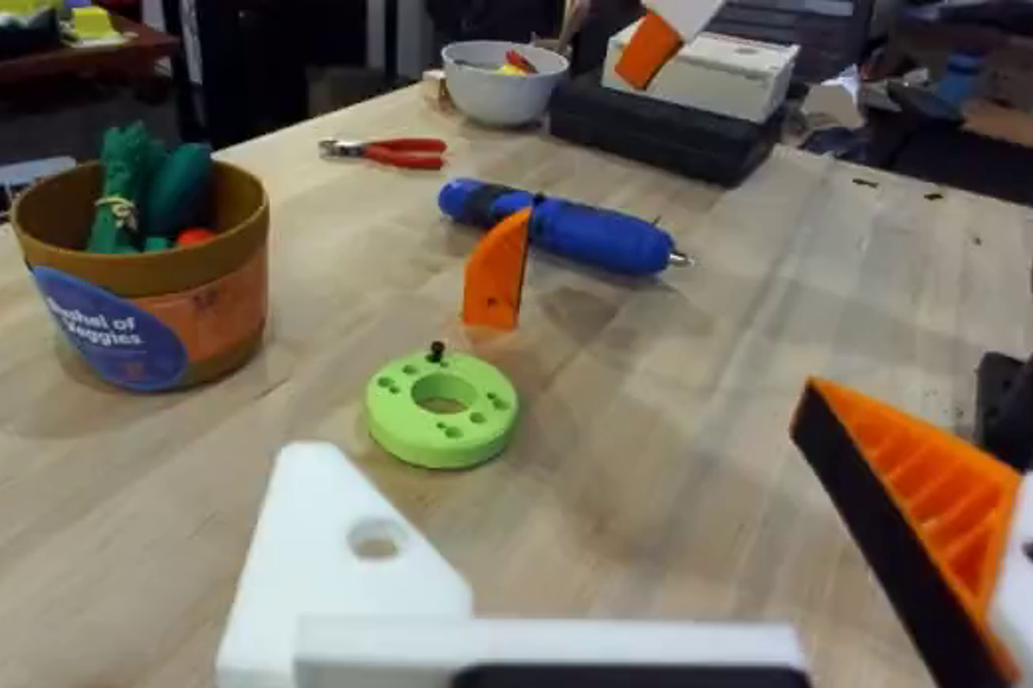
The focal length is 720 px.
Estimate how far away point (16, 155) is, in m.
2.89
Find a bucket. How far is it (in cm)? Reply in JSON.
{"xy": [157, 314], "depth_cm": 38.8}
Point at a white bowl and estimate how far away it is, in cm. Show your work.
Location: (504, 100)
Endpoints: (446, 78), (552, 89)
Size in the image = sqrt((552 - 446)^2 + (89 - 78)^2) = 107 px
Real size: about 12.3 cm
Distance from the camera = focal length * real size / size in the image = 720 * 12.3 / 107 = 82.8 cm
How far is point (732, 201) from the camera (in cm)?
74.3
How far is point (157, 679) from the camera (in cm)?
29.1
